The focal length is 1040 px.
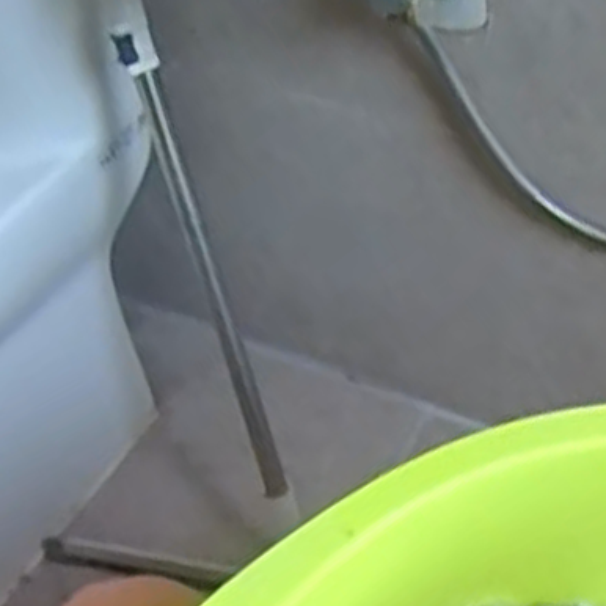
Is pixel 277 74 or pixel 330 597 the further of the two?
pixel 277 74

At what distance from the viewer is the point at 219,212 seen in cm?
102.6

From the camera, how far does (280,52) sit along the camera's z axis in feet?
2.86

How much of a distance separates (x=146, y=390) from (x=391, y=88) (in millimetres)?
416

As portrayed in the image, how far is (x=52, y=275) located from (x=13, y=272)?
58mm

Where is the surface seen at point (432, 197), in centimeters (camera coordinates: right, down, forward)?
(11.4, -9.3, 90.8)

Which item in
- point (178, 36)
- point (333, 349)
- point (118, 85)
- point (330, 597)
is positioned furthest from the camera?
point (333, 349)

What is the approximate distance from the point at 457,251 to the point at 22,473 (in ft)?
1.40

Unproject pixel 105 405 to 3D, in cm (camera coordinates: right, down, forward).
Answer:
(-18.6, 9.7, 101.5)

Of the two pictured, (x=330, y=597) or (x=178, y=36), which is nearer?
(x=330, y=597)

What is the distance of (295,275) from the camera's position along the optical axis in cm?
105.5

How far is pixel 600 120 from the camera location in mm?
755

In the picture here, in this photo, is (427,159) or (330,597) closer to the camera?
(330,597)

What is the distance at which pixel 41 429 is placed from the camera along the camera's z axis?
3.101ft

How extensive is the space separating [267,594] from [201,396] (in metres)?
0.68

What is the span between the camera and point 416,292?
980 millimetres

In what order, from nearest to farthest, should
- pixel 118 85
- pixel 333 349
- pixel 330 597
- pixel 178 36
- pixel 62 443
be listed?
pixel 330 597
pixel 118 85
pixel 178 36
pixel 62 443
pixel 333 349

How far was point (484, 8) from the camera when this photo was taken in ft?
2.42

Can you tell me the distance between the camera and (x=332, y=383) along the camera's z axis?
3.548ft

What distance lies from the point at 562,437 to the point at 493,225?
17.77 inches

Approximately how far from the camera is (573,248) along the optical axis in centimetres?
84.4

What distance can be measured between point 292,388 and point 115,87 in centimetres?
42.9

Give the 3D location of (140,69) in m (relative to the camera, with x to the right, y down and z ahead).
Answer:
(-0.112, -0.161, 0.725)
